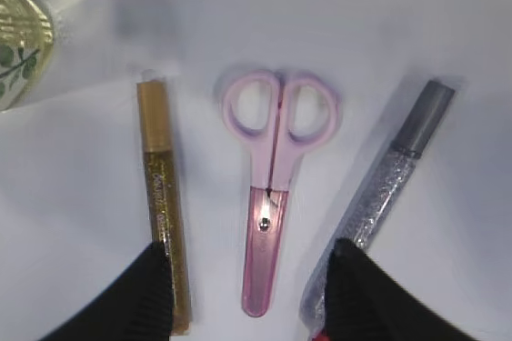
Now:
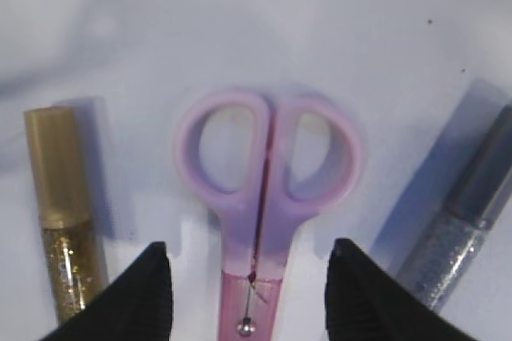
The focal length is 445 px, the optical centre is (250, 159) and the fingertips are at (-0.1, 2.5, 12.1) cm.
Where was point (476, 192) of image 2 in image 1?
[410, 134]
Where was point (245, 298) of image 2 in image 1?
[263, 204]
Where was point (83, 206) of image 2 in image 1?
[167, 141]
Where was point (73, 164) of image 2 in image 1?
[162, 115]
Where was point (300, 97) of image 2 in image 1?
[299, 76]
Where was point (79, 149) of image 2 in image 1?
[166, 107]
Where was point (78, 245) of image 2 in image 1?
[164, 164]
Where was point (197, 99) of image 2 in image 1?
[236, 76]
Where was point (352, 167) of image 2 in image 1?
[332, 122]
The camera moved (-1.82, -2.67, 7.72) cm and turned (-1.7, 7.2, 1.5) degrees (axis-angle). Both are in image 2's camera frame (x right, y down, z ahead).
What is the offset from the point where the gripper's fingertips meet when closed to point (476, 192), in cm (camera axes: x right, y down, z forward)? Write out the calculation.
Same point in image 1: (410, 134)
Lens distortion: small
With the camera's turn undone = (410, 134) rotated by (1.7, -7.2, -1.5) degrees = (349, 119)
Disparity in x = 349 - 476 = -127 px
Pixels from centre = 349 - 250 = 99 px
Depth = (focal length · move right - pixels from centre · move ahead) / disparity = (445 · (-1.82) - 99 · 7.72) / (-127) = (-809.9 - 764.28) / (-127) = -1574.18 / (-127) = 12.4 cm
Right of the camera = (x - centre x) · depth / focal length = (476 - 250) · 12.4 / 445 = 6.3 cm
Down from the camera = (y - centre y) · depth / focal length = (192 - 159) · 12.4 / 445 = 0.9 cm
From the fingertips = (right, down, depth) - fingertips = (6.3, 0.9, 12.4) - (-0.1, 2.5, 12.1) = (6.4, -1.6, 0.3) cm
Between the fingers? no
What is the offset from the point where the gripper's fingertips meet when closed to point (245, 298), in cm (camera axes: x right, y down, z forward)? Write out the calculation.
Same point in image 1: (263, 204)
Lens distortion: small
With the camera's turn undone = (263, 204) rotated by (1.7, -7.2, -1.5) degrees = (208, 191)
Disparity in y = 191 - 298 = -107 px
Pixels from centre = 191 - 159 = 32 px
Depth = (focal length · move down - pixels from centre · move ahead) / disparity = (445 · (-2.67) - 32 · 7.72) / (-107) = (-1188.15 - 247.04) / (-107) = -1435.19 / (-107) = 13.4 cm
Right of the camera = (x - centre x) · depth / focal length = (245 - 250) · 13.4 / 445 = -0.2 cm
Down from the camera = (y - centre y) · depth / focal length = (298 - 159) · 13.4 / 445 = 4.2 cm
From the fingertips = (right, down, depth) - fingertips = (-0.2, 4.2, 13.4) - (-0.1, 2.5, 12.1) = (-0.1, 1.7, 1.3) cm
Between the fingers? no
